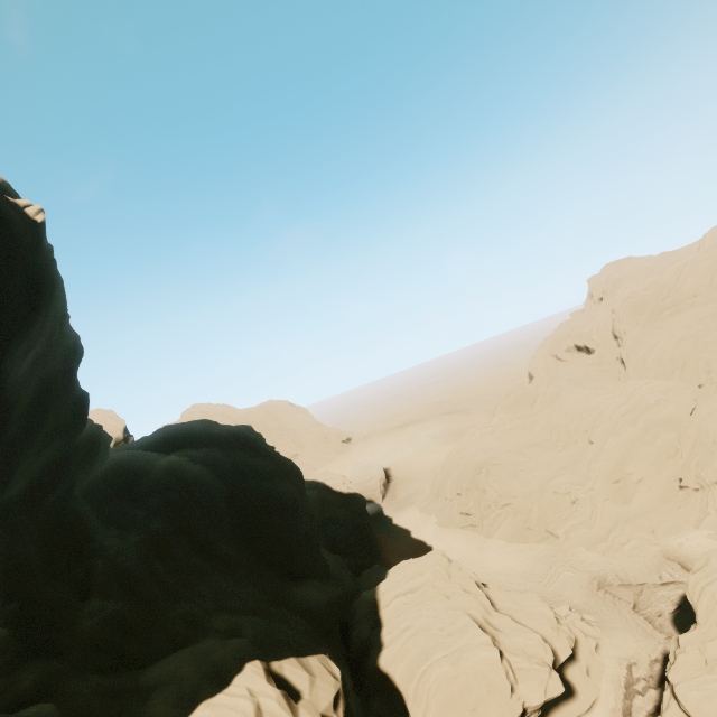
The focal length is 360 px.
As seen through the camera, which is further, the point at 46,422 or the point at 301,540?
the point at 301,540

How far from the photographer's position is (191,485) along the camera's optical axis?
28.3 m

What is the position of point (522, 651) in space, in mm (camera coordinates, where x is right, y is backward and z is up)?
(9292, -20297, -16586)

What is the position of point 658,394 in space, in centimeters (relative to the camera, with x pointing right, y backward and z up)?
(3401, -4069, -413)

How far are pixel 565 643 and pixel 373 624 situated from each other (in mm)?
12644

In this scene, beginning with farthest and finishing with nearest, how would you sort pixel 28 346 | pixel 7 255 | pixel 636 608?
pixel 636 608, pixel 28 346, pixel 7 255

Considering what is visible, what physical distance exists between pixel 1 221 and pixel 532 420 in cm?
5380

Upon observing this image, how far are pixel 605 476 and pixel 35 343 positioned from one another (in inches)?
1964

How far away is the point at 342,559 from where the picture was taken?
43.4 meters

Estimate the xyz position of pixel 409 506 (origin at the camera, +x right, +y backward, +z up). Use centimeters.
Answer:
(832, -5853, -2424)

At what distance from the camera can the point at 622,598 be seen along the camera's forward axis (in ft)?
104

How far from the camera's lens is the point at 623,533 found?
122 ft

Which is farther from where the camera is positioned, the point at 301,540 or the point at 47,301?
the point at 301,540

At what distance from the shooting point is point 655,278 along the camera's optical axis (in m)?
53.3

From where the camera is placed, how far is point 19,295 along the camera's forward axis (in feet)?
43.6

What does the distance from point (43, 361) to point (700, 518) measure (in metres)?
54.2

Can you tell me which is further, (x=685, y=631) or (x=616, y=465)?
(x=616, y=465)

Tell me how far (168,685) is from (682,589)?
129 feet

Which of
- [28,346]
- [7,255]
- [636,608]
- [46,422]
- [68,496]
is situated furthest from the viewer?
[636,608]

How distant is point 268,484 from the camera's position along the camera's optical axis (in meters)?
34.4

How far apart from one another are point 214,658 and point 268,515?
57.6 feet

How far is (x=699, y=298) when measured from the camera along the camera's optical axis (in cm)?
4875

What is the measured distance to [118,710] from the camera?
42.0ft
